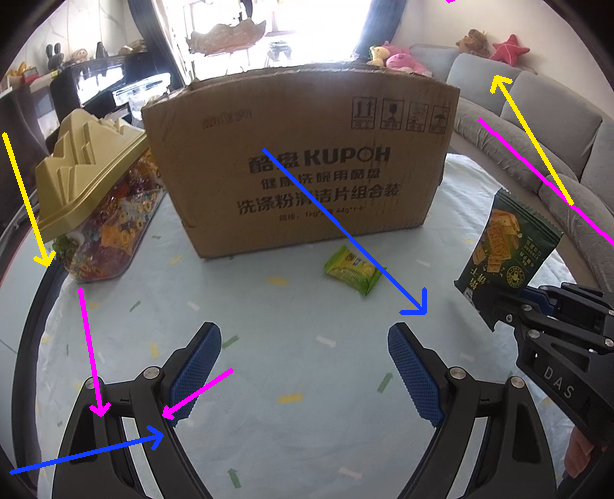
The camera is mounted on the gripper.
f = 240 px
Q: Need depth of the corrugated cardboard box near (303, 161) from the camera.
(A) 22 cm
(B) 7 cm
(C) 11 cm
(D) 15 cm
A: (D) 15 cm
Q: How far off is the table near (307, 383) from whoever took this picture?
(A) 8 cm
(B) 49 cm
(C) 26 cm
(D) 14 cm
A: (D) 14 cm
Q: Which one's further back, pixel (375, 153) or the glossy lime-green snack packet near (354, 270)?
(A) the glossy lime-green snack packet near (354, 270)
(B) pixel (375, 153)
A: (A) the glossy lime-green snack packet near (354, 270)
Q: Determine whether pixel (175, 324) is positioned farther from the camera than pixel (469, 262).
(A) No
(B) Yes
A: (B) Yes
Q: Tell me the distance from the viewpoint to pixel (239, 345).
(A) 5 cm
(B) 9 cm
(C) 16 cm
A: (C) 16 cm
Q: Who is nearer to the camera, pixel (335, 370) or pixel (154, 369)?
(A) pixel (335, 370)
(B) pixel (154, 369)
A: (B) pixel (154, 369)
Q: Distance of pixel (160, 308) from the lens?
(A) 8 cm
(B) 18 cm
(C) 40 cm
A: (B) 18 cm
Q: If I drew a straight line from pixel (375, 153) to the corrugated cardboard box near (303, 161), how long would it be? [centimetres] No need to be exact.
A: 5 cm
